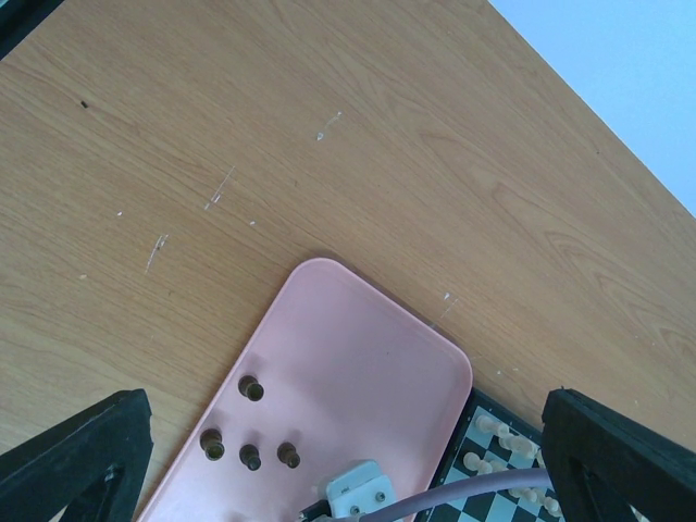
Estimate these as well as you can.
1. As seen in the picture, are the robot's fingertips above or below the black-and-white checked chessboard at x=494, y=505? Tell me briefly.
The robot's fingertips appear above the black-and-white checked chessboard at x=494, y=505 in the picture.
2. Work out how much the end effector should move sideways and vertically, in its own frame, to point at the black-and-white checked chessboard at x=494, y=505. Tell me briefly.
Shift 15.0 centimetres to the right and 32.8 centimetres down.
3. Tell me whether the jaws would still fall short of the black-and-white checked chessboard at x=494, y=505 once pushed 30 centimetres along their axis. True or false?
False
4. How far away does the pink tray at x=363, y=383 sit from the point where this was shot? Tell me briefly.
Close to 39.5 centimetres.
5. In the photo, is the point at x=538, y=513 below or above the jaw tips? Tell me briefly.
In the photo, the point at x=538, y=513 is below the jaw tips.
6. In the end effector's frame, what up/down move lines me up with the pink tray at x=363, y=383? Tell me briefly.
It's 19.6 centimetres down.
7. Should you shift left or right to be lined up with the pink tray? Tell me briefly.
The pink tray? right.
